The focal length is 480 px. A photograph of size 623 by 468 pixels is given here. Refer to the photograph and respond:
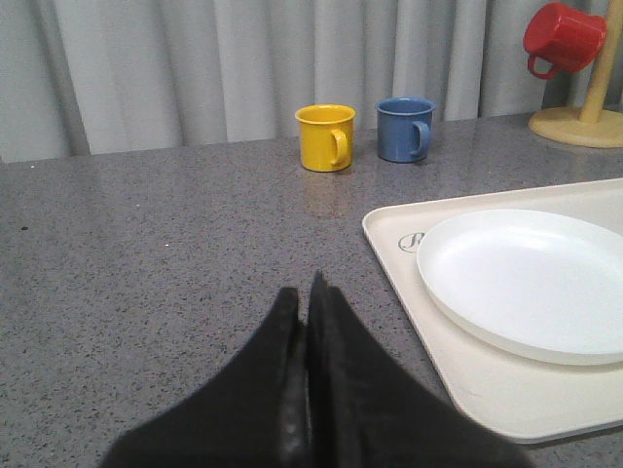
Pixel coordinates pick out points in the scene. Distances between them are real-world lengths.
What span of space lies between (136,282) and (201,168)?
0.260 m

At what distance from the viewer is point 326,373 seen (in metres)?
0.087

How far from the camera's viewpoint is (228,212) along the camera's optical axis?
53.1cm

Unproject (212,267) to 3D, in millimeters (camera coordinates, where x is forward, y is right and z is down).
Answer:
(433, -90, 50)

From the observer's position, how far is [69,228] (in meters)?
0.514

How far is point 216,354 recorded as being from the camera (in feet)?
1.103

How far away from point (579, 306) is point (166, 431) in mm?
371

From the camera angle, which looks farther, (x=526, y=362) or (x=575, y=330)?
(x=575, y=330)

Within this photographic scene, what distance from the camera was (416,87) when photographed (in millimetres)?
725

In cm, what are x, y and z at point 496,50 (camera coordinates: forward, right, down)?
(74.4, 28.5, -25.0)

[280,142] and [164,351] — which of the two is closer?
[164,351]

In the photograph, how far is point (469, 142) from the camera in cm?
68.6

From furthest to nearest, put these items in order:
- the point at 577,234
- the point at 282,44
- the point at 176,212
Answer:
the point at 282,44 → the point at 176,212 → the point at 577,234

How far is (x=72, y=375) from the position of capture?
326mm

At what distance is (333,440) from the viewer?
7.5 cm

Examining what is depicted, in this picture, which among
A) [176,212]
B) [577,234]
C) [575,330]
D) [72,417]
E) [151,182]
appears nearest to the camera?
[72,417]

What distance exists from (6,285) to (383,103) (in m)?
0.476

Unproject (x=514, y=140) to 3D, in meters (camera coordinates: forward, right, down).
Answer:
(0.684, 0.288, -0.102)

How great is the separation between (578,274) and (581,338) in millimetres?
81

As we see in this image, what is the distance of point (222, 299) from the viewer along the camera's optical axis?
390mm

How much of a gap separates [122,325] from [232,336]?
3.52 inches

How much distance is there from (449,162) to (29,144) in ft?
1.935

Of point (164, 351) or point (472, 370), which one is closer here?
point (472, 370)
